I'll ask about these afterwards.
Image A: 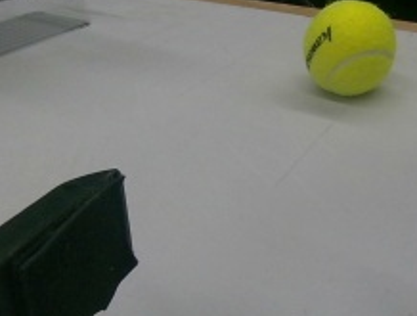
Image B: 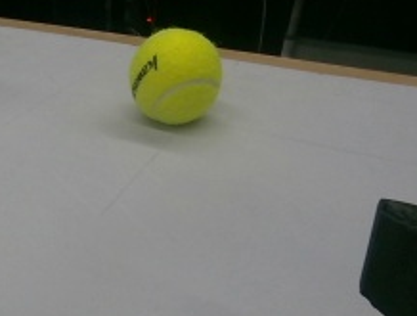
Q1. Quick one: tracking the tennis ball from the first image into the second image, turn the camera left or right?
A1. left

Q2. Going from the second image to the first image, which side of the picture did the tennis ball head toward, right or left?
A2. right

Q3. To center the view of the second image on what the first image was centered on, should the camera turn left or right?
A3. left

